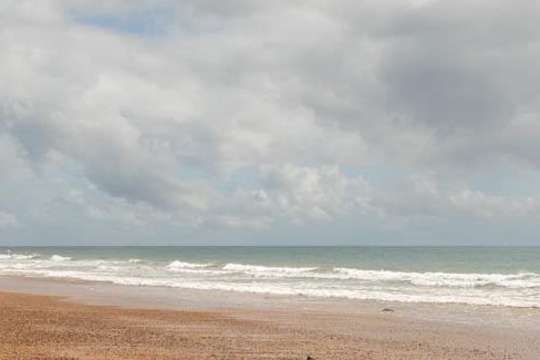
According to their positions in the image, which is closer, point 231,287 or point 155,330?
point 155,330

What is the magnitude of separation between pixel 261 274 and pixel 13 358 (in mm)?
35485

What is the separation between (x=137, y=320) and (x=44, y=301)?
272 inches

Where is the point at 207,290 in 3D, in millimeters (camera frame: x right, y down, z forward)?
(-2278, 4038, 34660)

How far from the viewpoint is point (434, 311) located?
2446cm

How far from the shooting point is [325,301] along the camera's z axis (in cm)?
2848

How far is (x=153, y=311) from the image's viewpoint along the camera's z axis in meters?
24.0

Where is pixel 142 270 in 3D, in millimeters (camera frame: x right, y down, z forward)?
(-7332, 5174, 54324)

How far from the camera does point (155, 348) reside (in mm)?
16056

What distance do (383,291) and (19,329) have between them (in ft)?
58.3

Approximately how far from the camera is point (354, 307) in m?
26.3

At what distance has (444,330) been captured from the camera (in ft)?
64.5

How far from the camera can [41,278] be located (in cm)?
4460

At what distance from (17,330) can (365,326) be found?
7.30 meters

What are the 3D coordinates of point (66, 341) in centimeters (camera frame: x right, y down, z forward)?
(-354, 280, 1667)

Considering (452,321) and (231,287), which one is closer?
(452,321)

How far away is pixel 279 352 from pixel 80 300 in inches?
553

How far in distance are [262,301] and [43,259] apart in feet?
179

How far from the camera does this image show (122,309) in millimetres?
24504

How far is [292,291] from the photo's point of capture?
1337 inches
